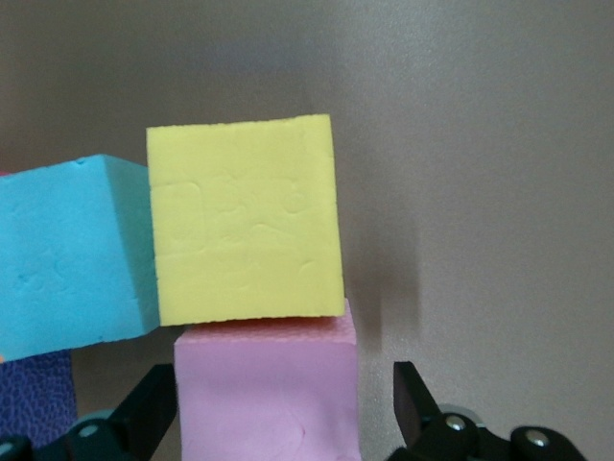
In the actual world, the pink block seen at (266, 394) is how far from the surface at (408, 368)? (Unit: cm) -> 5.6
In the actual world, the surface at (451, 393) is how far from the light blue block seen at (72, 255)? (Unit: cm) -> 16.9
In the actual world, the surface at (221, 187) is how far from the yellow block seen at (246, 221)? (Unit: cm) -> 1.3
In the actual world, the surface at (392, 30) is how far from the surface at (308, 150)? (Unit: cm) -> 9.7
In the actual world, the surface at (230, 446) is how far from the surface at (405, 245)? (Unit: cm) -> 10.9
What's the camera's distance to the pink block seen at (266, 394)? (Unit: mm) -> 115
